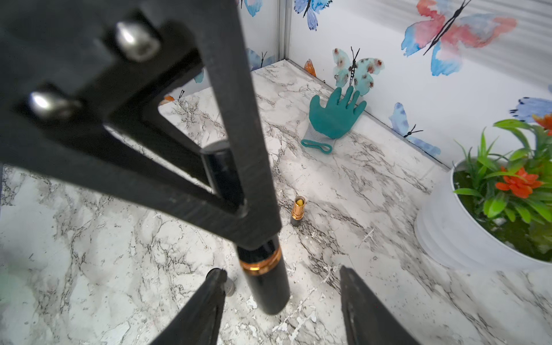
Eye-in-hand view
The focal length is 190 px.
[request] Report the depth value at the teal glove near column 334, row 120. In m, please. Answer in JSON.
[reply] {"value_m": 0.446}
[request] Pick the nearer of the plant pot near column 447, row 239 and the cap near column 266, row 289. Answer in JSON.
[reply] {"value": "cap"}
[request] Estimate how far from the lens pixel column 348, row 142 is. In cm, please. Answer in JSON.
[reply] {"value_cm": 42.8}
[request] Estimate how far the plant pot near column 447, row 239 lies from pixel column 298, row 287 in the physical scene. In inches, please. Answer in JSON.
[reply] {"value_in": 7.8}
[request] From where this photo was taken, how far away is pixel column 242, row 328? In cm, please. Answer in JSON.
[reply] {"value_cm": 24.1}
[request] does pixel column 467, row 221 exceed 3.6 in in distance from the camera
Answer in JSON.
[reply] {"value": true}
